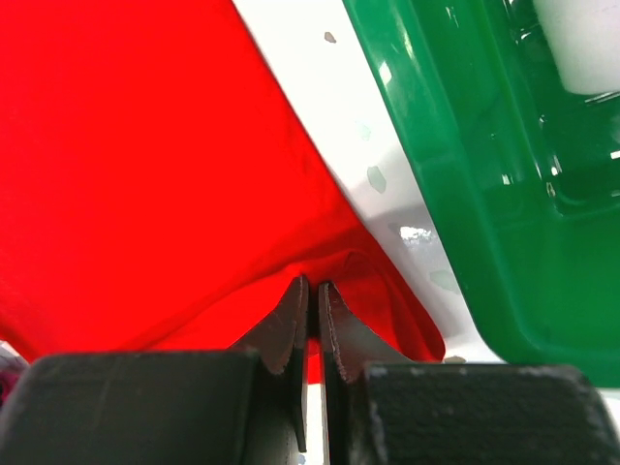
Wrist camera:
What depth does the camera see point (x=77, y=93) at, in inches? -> 8.4 inches.
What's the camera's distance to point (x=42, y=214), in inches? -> 12.0 inches, roughly.
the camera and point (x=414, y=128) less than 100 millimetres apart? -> Yes.
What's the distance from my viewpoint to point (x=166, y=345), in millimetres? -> 302 millimetres, roughly.
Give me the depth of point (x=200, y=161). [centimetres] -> It's 19.4 centimetres away.
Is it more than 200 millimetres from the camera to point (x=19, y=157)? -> Yes.
